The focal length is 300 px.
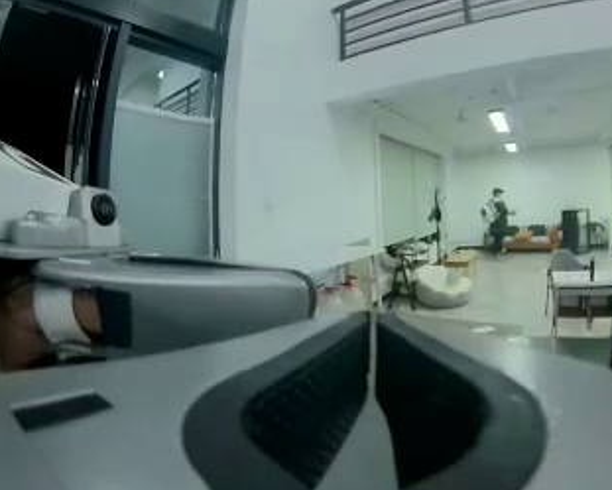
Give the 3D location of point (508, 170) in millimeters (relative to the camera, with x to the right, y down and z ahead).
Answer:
(4755, -1604, 5765)

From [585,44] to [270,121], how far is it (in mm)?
2902

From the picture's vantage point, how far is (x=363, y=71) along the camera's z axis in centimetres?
277.2

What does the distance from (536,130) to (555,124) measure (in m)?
0.506

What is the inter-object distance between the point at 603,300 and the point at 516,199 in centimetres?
493.9

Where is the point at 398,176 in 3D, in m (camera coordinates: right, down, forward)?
(1.597, -1.174, 4.889)

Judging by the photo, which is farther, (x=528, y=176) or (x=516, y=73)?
(x=528, y=176)

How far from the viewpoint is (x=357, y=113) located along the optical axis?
3643 mm

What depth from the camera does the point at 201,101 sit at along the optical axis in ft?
8.593

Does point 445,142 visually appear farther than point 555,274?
Yes

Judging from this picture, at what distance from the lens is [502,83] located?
2.604 m

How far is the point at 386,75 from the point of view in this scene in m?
2.590

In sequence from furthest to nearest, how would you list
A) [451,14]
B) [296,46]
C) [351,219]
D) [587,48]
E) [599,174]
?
[599,174]
[351,219]
[296,46]
[451,14]
[587,48]

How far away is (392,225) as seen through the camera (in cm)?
483.8

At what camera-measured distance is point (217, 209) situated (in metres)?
2.700

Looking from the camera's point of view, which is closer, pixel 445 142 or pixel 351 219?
pixel 351 219

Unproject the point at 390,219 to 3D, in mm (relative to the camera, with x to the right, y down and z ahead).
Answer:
(1381, -393, 4756)

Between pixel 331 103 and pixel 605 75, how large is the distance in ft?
10.729

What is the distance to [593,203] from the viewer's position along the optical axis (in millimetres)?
4613

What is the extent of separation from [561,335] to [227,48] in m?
4.058

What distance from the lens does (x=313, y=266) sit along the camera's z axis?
235.6 cm

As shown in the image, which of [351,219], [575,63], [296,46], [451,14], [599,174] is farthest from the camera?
[599,174]

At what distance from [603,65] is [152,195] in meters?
4.503
